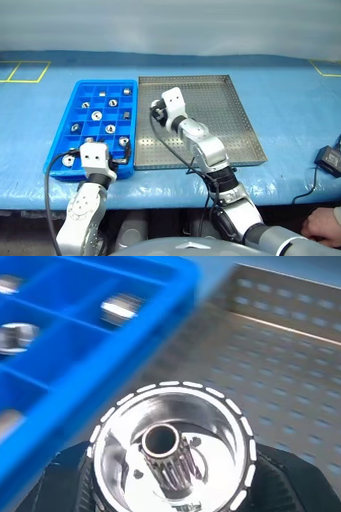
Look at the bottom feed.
In this picture, how far from the camera is the metal roller located at (x=169, y=468)? [centimetres]
=> 8.9
Check which of pixel (x=42, y=357) and pixel (x=163, y=460) is farther from the camera.
=> pixel (x=42, y=357)
What is the depth value of pixel (x=258, y=385)? [centimetres]
=> 29.2
Estimate depth: pixel (x=306, y=342). [centimetres]
=> 33.1
From the camera, how far is pixel (x=140, y=333)? [centimetres]
=> 22.6
Verify: pixel (x=336, y=451) has smaller depth from the camera than pixel (x=156, y=497).
=> No
Tell me how far it is between pixel (x=306, y=342) and pixel (x=336, y=451). [centimetres]
=> 10.7
